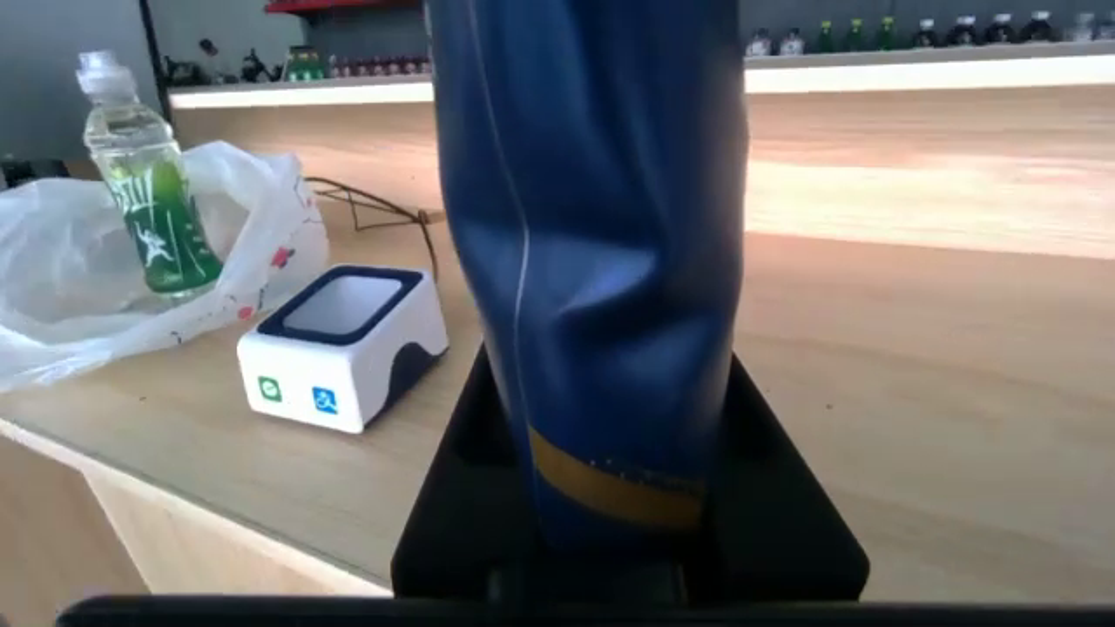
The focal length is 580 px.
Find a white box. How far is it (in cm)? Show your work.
Position in the image: (342, 349)
Endpoints: (265, 412), (433, 281)
Size in the image = √((433 − 265)² + (412 − 281)²) = 213 px
Real size ≈ 14.9 cm
Distance = focal length × real size / size in the image = 580 × 14.9 / 213 = 40.6 cm
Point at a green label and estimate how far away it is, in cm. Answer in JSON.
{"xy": [152, 197], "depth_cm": 58.8}
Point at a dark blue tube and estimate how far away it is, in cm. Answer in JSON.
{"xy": [579, 141], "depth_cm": 5.0}
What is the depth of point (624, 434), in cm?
6.4
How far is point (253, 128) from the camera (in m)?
1.003
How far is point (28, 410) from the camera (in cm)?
46.6
